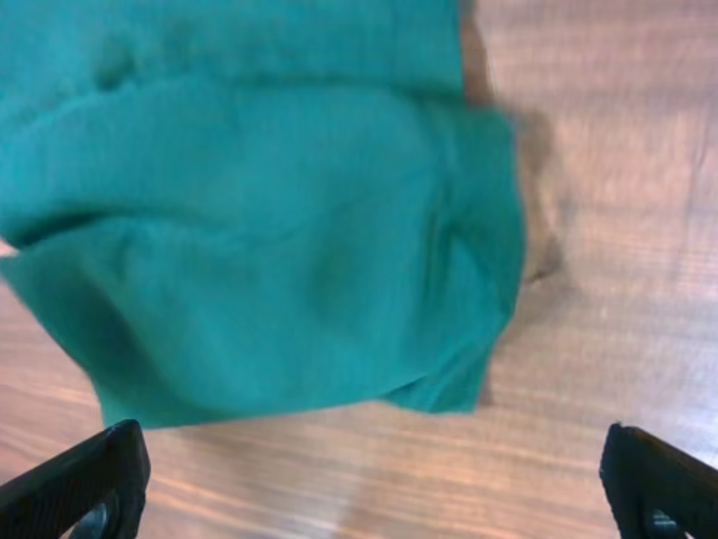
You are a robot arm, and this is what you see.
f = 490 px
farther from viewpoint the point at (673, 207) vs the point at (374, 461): point at (374, 461)
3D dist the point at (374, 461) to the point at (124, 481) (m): 0.320
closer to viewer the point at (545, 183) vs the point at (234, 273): point at (545, 183)
